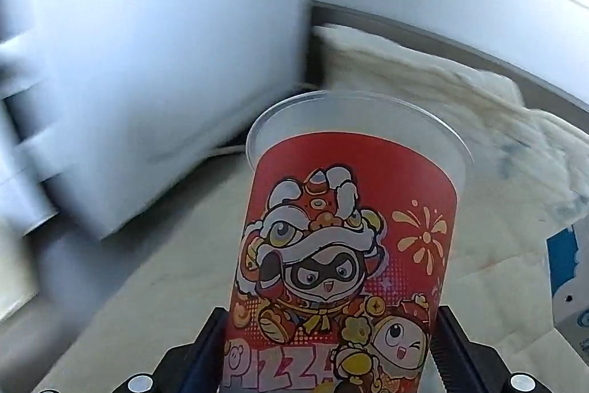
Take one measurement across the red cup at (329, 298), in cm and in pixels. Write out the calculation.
True size: about 6.0 cm
Endpoints: (234, 277), (435, 323)
Size in pixels = sqrt((435 - 234)^2 + (323 - 277)^2) = 206 px
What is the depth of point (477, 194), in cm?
34.6
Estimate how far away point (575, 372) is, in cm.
22.4
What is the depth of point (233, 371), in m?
0.09
